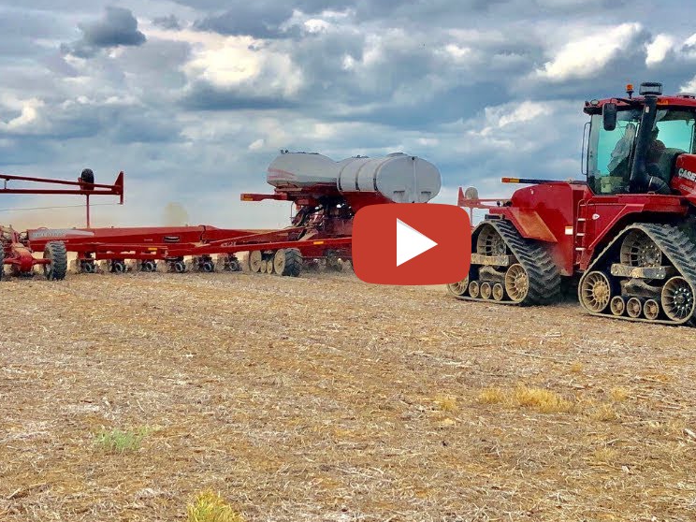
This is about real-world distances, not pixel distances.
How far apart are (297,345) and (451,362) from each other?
7.12ft

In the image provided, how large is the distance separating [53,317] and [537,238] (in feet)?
27.1

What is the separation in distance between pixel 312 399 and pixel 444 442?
72.6 inches

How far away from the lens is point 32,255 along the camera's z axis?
23.2m

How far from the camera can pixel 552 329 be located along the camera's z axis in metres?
13.4

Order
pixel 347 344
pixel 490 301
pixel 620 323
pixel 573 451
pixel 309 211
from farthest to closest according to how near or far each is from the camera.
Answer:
pixel 309 211 > pixel 490 301 > pixel 620 323 > pixel 347 344 > pixel 573 451

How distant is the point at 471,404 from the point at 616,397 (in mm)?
1313

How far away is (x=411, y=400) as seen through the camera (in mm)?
8489

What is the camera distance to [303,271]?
2744 centimetres

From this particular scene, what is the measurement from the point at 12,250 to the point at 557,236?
13.6 meters

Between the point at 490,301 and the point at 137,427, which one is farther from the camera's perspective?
the point at 490,301

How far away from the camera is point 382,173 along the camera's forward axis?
24.7m

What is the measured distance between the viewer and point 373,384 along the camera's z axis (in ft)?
30.4

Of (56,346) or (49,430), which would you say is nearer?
(49,430)

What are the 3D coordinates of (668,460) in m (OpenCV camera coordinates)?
(2.24, 1.40, 6.53)

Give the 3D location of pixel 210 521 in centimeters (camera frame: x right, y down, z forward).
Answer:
(-73, 140, 520)

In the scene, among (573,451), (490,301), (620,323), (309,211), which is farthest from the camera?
(309,211)

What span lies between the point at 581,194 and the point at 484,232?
250 centimetres

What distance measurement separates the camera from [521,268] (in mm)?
17191

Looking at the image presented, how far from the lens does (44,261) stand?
2296 cm

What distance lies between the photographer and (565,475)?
617 centimetres

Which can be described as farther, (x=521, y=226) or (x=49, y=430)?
(x=521, y=226)

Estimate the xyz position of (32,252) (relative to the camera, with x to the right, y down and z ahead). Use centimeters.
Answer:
(-780, -23, 2412)
